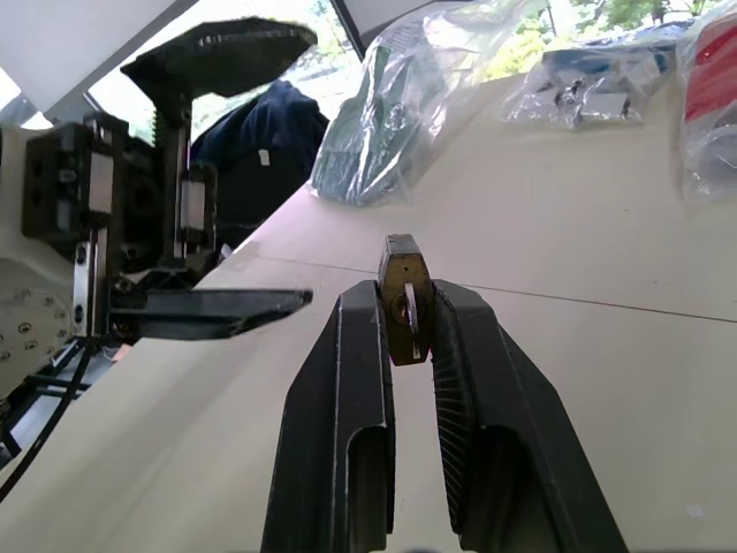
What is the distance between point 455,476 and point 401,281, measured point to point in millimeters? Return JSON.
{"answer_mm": 40}
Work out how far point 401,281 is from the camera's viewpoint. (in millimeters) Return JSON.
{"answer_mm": 95}
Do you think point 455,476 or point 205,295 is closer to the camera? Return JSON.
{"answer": "point 455,476"}
